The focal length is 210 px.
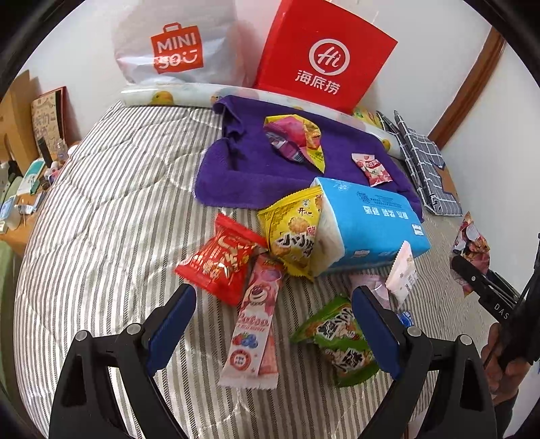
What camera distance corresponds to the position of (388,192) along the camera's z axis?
0.229 metres

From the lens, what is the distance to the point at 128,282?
140 millimetres

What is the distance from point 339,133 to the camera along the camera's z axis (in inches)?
14.90

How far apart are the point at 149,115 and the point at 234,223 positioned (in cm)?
26.6

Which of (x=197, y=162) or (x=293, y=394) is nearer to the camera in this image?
(x=293, y=394)

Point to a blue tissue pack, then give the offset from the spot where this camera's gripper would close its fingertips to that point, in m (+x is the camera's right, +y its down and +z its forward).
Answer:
[371,220], offset (0.094, -0.044, 0.054)

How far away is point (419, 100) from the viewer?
473 millimetres

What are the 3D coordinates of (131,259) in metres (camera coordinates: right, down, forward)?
(-0.127, 0.026, 0.151)

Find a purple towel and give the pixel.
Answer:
(250, 169)

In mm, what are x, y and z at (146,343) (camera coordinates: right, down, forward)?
(-48, 43, 59)

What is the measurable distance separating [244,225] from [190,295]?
118 millimetres

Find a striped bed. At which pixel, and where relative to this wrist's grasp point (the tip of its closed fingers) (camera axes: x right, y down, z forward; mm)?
(101, 209), offset (-181, -56, 31)

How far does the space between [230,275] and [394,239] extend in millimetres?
160

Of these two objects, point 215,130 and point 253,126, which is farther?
point 253,126

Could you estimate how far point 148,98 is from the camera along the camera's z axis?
256 mm

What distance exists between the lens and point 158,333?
6.5cm

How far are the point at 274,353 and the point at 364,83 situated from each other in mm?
495

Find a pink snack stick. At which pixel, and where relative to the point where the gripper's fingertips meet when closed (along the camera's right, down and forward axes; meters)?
(252,333), offset (-0.014, 0.031, -0.010)

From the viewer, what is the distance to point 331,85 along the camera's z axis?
34.8 cm

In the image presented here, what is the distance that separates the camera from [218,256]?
157 mm

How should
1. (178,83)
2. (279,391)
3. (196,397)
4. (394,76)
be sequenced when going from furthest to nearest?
(394,76), (178,83), (279,391), (196,397)
